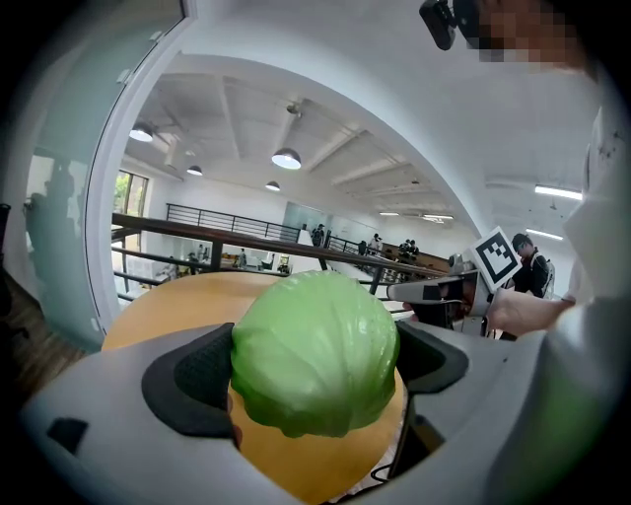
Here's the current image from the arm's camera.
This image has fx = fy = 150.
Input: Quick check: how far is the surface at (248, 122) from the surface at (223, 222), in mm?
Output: 4260 millimetres
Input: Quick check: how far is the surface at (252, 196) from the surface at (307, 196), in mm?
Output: 2635 millimetres
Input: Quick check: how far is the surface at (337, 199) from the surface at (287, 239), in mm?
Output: 3405 millimetres
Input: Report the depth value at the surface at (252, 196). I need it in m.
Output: 6.439 metres
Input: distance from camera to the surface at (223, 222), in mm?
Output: 6035 millimetres
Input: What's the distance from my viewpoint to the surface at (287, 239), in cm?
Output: 756.2 centimetres
